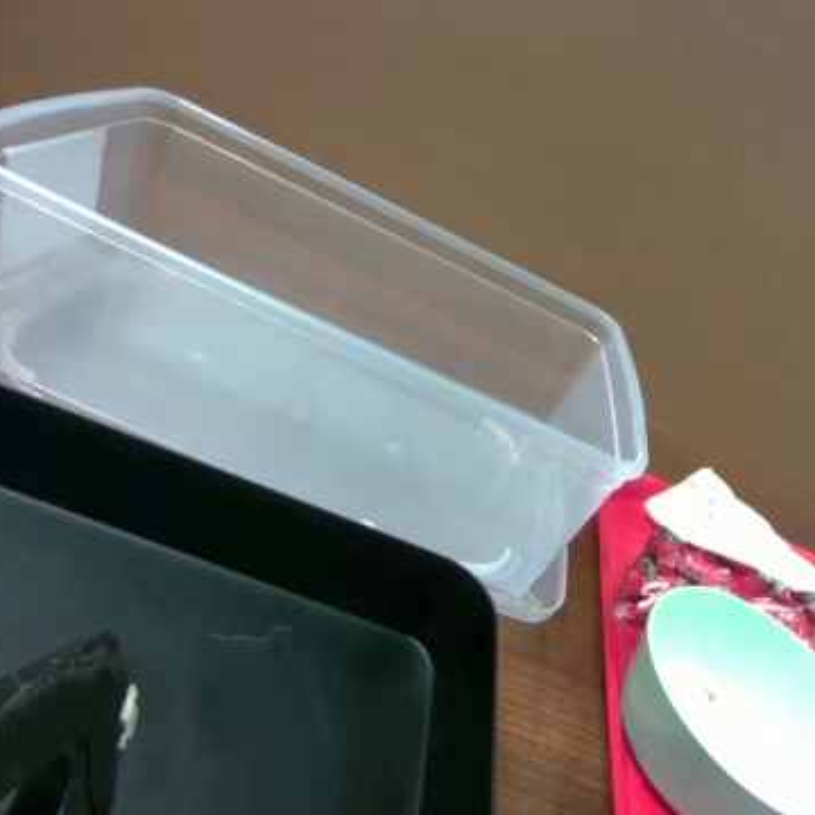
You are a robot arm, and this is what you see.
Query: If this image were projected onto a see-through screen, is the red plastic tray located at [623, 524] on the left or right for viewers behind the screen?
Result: left
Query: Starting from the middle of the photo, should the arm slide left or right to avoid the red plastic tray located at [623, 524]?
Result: left
